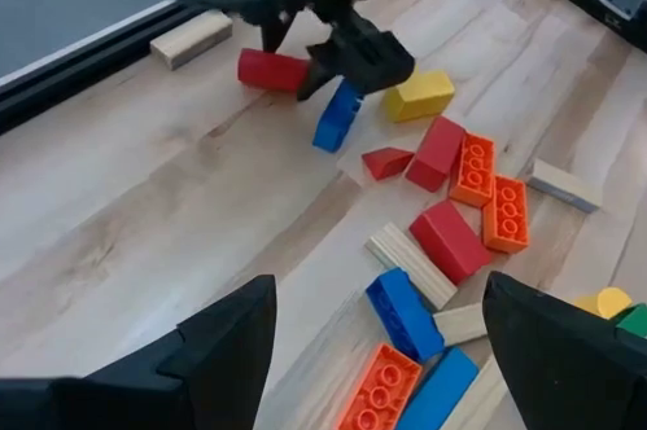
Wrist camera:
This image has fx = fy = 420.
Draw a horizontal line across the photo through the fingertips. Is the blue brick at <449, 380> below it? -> Yes.
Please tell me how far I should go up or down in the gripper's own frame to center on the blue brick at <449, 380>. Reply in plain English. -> The up/down move of the end effector in its own frame that lines it up with the blue brick at <449, 380> is 14.6 cm down.
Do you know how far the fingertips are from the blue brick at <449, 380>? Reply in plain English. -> Measured at the fingertips, my distance to the blue brick at <449, 380> is 21.3 cm.
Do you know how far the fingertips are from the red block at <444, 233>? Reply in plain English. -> Measured at the fingertips, my distance to the red block at <444, 233> is 22.9 cm.
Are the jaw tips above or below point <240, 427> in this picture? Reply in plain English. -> The jaw tips appear above point <240, 427> in the picture.
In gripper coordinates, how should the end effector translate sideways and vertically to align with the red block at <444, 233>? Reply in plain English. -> To center the red block at <444, 233> on the tool axis, the gripper moves 7.0 cm to the right and 6.4 cm down.
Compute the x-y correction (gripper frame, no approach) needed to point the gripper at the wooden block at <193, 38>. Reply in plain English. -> The alignment correction needed for the wooden block at <193, 38> in the gripper's own frame is 14.2 cm to the left and 8.4 cm up.
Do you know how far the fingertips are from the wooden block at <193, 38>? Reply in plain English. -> Measured at the fingertips, my distance to the wooden block at <193, 38> is 35.0 cm.
